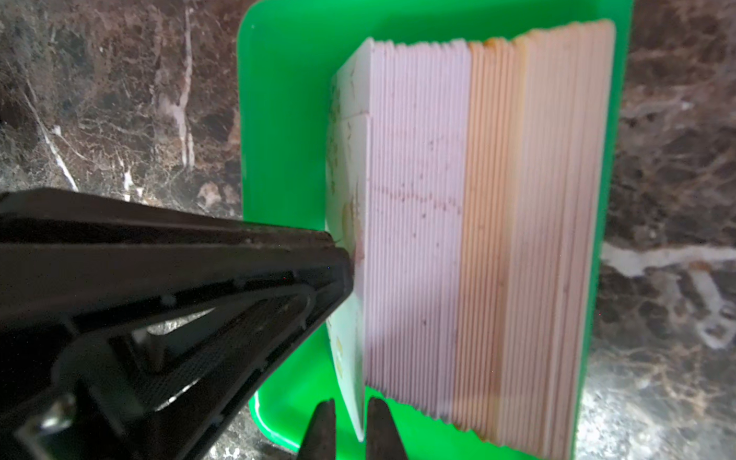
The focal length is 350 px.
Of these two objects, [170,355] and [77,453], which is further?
[170,355]

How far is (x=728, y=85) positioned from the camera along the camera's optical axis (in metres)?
0.09

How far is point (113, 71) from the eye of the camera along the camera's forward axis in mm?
188

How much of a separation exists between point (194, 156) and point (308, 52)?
9.6 cm

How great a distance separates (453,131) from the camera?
0.258 ft

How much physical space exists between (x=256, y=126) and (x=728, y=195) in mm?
129

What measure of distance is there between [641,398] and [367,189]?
10.1 cm

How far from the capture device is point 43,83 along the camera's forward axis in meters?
0.22

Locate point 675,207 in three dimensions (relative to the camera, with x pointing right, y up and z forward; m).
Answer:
(0.083, 0.006, 0.100)

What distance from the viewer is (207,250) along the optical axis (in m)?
0.08

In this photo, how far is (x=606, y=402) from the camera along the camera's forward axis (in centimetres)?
11.5

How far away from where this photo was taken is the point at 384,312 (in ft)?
0.30

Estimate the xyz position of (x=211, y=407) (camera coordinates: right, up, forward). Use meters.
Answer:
(-0.039, -0.041, 0.086)

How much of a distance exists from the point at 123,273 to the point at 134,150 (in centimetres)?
16.3

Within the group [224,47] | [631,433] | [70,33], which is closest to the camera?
[631,433]

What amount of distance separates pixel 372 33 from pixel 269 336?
0.08 meters

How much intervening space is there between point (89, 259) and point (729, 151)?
5.87 inches

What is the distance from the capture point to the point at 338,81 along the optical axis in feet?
0.37

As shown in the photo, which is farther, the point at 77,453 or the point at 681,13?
the point at 681,13

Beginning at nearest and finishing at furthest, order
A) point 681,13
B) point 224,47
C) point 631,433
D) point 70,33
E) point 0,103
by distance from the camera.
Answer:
point 681,13
point 631,433
point 224,47
point 70,33
point 0,103

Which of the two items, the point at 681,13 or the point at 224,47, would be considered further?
the point at 224,47

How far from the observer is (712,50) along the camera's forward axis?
0.09m

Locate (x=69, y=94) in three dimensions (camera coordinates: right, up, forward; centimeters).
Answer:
(-19.1, 8.1, 21.0)
